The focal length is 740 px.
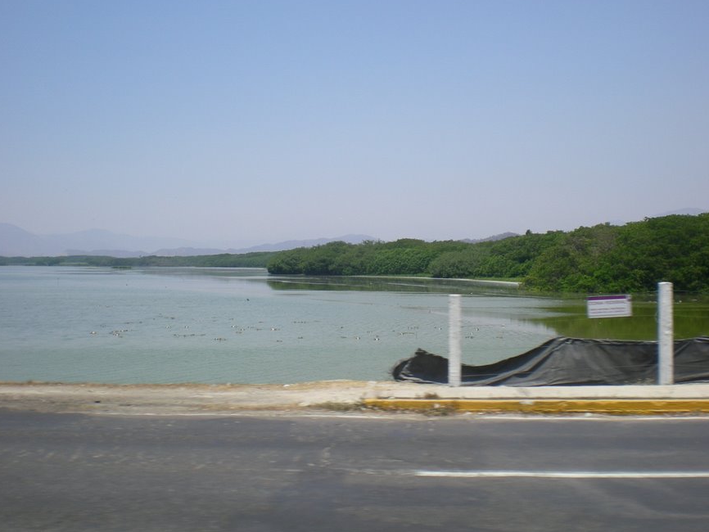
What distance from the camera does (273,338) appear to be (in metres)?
31.0

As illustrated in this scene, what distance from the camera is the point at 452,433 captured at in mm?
7599

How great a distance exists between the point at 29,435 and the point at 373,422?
3.57m

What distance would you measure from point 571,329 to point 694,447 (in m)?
28.7

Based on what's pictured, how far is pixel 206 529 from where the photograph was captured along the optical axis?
4.87 m

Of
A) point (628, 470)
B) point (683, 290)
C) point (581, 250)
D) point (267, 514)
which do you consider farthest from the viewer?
point (581, 250)

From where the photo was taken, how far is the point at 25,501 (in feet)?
18.0

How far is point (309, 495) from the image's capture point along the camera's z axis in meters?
5.56

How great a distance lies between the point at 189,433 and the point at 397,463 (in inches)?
96.5

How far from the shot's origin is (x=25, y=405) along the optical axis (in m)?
9.42

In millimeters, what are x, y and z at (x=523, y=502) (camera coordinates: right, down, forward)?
(1227, 1720, 5347)

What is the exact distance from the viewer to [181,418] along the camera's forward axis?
8520mm

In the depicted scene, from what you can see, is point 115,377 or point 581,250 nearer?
point 115,377

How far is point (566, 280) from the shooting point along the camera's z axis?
72.4 meters

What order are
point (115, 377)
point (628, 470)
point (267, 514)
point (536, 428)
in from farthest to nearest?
point (115, 377)
point (536, 428)
point (628, 470)
point (267, 514)

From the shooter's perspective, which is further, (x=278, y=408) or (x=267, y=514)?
(x=278, y=408)

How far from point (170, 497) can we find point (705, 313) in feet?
135

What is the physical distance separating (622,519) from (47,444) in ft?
17.3

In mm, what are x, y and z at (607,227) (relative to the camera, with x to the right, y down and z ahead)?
(26394, -3968, 76926)

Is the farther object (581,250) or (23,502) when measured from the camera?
(581,250)

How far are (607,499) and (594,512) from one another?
341 millimetres

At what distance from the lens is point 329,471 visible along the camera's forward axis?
6.19m

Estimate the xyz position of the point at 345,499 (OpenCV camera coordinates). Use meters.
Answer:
(-0.06, 1.73, 5.46)
